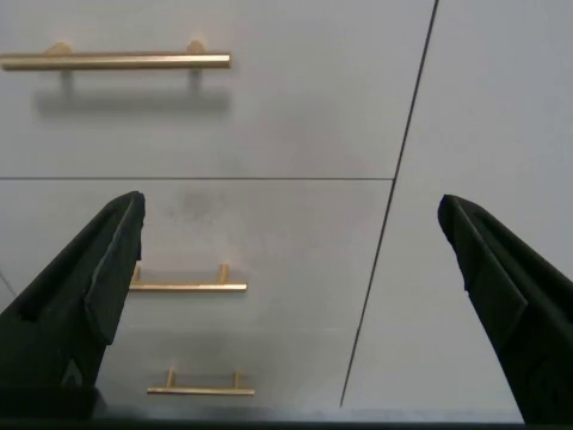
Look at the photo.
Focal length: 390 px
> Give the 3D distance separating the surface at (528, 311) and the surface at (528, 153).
34.7 centimeters
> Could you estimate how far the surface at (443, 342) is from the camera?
57.5 centimeters
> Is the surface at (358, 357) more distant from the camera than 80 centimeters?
No
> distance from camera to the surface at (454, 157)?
37.5 centimeters
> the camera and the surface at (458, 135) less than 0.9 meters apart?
Yes
